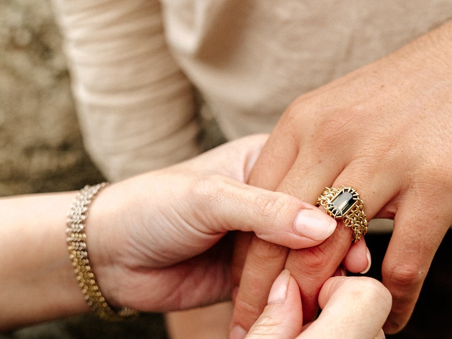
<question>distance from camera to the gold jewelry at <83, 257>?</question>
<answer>about 11.9 inches</answer>
